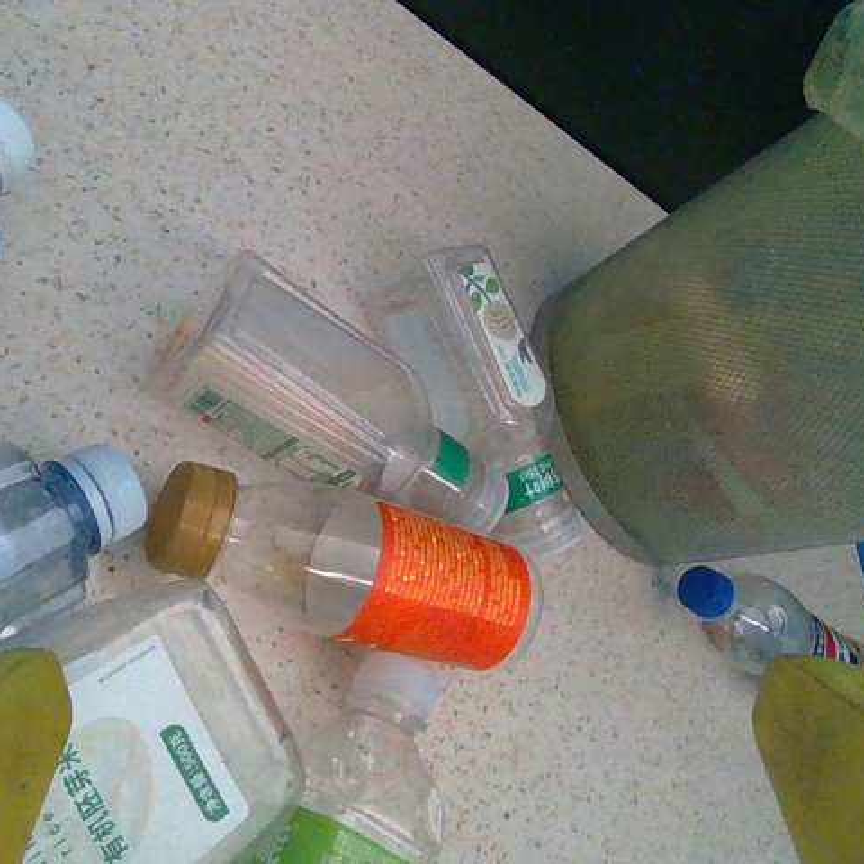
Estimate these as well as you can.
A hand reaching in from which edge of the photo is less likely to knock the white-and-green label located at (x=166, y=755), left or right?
Right
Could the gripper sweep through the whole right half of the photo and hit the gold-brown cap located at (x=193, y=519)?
No
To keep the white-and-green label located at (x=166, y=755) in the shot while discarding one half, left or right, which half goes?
Right
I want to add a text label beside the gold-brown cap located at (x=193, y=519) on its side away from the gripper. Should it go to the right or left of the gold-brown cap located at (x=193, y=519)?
Left
